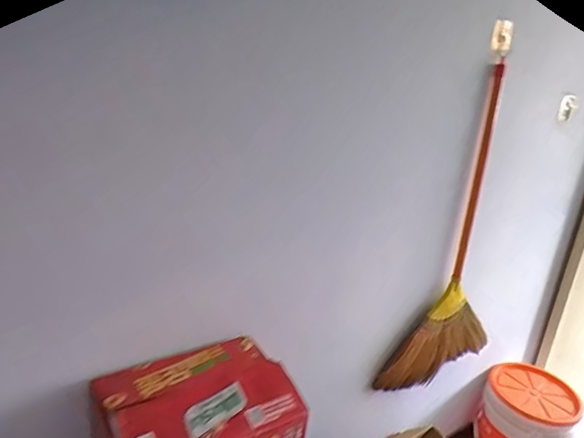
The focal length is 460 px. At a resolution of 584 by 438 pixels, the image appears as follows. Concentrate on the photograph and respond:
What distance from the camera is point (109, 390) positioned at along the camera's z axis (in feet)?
2.456

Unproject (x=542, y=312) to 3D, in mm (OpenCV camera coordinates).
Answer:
(991, 369, 1808)

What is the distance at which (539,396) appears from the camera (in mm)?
1578

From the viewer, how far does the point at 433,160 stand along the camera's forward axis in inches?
45.60

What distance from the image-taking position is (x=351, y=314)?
1222 millimetres

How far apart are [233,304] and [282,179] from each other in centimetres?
30.4

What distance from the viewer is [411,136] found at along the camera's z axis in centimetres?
110.2

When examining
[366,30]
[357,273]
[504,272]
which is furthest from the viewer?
[504,272]

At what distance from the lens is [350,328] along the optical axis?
1.231 m

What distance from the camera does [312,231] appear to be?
1.052 meters

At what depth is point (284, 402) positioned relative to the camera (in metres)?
0.768

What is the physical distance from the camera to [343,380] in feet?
4.146

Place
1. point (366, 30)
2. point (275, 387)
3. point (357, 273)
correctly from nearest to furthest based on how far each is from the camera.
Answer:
1. point (275, 387)
2. point (366, 30)
3. point (357, 273)

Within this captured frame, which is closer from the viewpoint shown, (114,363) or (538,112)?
(114,363)

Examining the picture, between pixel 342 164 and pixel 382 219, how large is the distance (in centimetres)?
22.5

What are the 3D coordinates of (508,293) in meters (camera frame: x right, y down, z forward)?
(0.761, 0.262, 1.611)

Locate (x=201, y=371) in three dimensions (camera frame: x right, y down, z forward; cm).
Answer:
(-16.1, 27.0, 81.4)

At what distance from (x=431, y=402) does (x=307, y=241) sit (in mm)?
816

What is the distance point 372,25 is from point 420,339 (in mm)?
858

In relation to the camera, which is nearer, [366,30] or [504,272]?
[366,30]

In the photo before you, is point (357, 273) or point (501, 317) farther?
point (501, 317)

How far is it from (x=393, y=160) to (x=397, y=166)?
0.023 metres

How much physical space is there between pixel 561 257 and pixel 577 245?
7.6 cm
